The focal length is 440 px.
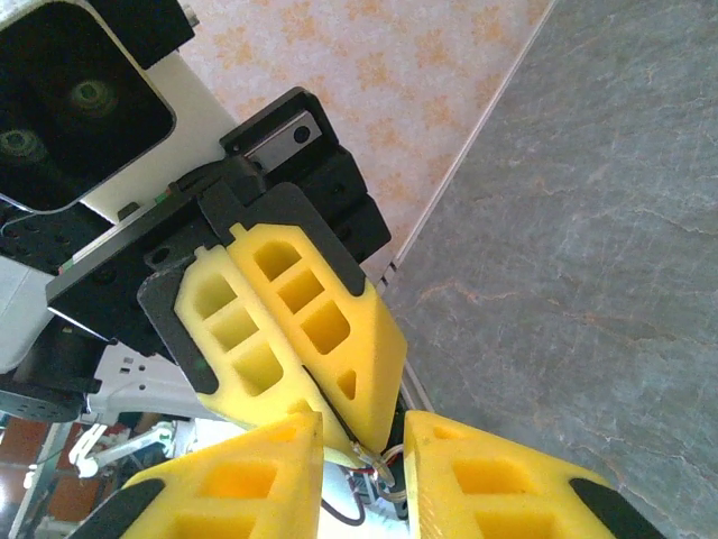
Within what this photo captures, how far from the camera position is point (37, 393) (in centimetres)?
36.7

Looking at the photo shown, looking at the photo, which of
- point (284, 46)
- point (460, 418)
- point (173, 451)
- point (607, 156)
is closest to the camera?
point (607, 156)

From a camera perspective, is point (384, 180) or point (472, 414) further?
point (384, 180)

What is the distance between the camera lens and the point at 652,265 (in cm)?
34.2

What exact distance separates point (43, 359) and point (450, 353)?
0.403 meters

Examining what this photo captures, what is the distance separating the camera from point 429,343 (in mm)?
556

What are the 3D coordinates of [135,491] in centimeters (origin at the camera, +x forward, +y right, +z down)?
(6.1, -3.2, 3.2)

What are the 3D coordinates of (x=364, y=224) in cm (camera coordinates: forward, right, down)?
(17.1, 0.0, -1.6)

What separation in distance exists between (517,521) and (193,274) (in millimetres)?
93

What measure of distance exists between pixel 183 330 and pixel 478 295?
0.435m

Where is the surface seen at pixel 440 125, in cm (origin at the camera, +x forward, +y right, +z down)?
(71.3, 12.5, -22.9)

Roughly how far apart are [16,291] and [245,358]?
0.245 meters

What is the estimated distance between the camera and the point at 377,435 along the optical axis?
0.336 feet

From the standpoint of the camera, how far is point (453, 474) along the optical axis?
6.3 cm

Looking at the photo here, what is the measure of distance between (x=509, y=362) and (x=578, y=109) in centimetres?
28.3

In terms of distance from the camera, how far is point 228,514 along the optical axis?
56 millimetres

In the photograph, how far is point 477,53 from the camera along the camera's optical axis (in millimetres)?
676

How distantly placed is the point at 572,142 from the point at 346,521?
534 mm

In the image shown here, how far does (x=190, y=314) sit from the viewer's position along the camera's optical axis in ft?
0.364

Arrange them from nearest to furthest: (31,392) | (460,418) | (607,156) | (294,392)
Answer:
(294,392)
(31,392)
(607,156)
(460,418)

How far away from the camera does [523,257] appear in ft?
1.528

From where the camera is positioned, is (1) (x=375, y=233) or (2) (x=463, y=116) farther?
(2) (x=463, y=116)

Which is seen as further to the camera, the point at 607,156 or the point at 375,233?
the point at 607,156
